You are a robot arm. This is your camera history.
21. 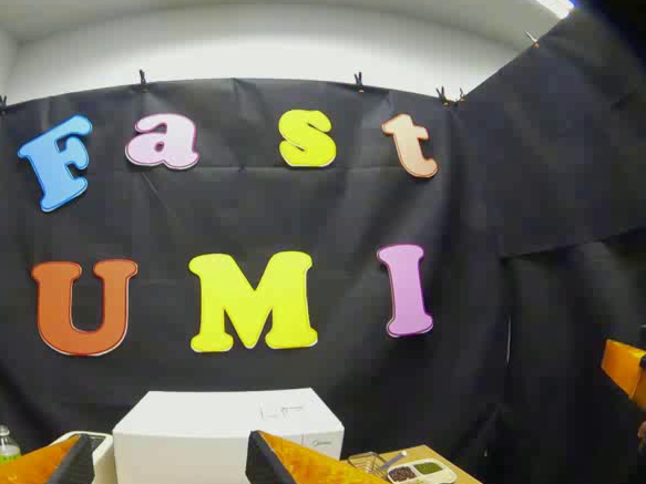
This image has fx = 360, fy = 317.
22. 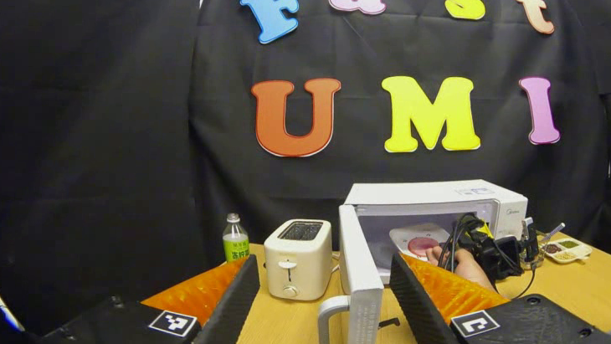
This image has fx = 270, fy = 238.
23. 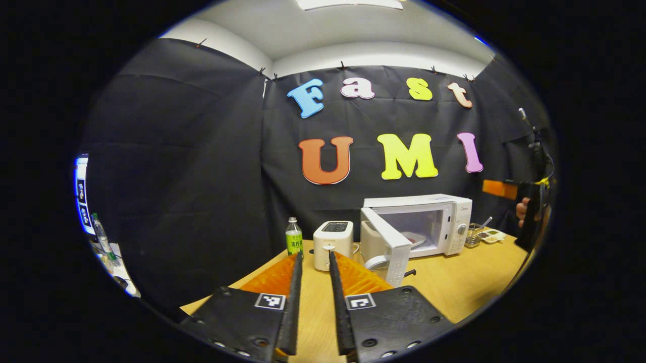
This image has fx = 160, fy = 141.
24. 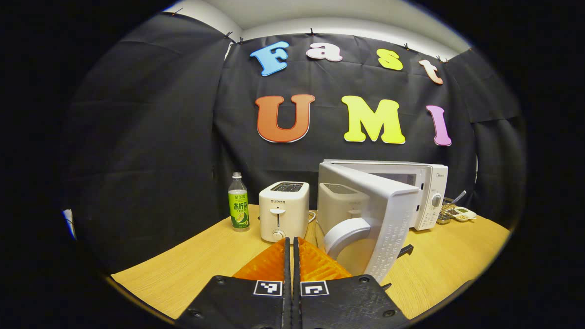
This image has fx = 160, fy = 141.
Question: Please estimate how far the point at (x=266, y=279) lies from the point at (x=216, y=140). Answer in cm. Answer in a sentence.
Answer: The point at (x=266, y=279) and the point at (x=216, y=140) sit about 83.5 cm from each other.

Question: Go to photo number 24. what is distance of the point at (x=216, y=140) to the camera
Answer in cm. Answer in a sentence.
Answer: Looking through the camera, the point at (x=216, y=140) is about 77.4 cm away.

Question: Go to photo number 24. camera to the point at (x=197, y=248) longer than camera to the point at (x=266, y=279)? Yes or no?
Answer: Yes

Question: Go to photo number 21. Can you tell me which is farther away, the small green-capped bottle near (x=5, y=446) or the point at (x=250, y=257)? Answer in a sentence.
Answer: Of the small green-capped bottle near (x=5, y=446) and the point at (x=250, y=257), the one farther from the camera is the point at (x=250, y=257).

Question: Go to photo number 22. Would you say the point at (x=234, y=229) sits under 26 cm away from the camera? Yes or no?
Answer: No

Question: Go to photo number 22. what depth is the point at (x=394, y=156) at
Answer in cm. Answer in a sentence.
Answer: The camera is separated from the point at (x=394, y=156) by 82.0 cm.

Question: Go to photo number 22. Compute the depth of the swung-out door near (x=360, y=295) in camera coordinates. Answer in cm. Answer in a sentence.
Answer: The distance between the lens and the swung-out door near (x=360, y=295) is 21.1 cm.

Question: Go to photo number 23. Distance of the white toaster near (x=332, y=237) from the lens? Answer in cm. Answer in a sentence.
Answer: From the lens, the white toaster near (x=332, y=237) is about 45.4 cm away.

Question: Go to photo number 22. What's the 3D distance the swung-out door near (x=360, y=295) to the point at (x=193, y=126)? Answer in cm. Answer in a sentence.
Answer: Going straight from the swung-out door near (x=360, y=295) to the point at (x=193, y=126) covers 87.6 cm.

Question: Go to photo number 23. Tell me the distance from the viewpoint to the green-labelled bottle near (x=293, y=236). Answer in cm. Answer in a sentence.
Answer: The range from the camera to the green-labelled bottle near (x=293, y=236) is 51.7 cm.

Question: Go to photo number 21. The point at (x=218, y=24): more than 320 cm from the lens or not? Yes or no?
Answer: No

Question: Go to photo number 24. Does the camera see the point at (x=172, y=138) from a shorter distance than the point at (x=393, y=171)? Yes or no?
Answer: No

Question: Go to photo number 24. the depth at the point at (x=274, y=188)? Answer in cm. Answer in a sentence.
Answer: Measured from the camera, the point at (x=274, y=188) is 44.5 cm away.

